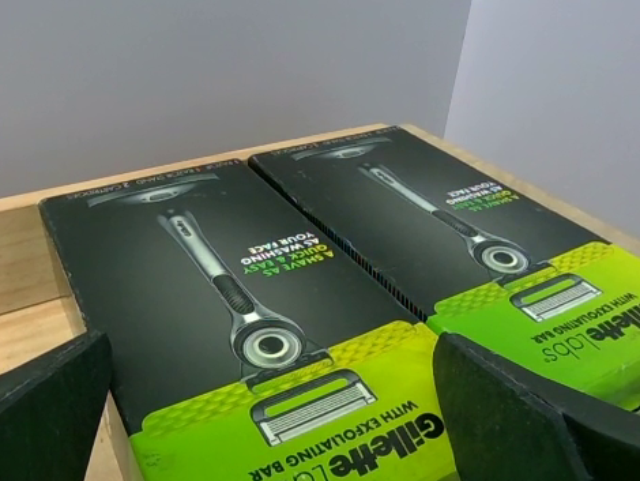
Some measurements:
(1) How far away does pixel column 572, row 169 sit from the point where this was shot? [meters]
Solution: about 0.363 m
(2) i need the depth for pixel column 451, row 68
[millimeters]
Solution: about 415 mm
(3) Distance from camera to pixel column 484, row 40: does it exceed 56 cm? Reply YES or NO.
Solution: NO
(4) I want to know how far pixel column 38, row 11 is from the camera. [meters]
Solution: about 0.247 m
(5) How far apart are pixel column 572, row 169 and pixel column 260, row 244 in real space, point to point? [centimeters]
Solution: about 24.6 cm
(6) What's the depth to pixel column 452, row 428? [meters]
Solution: about 0.134 m
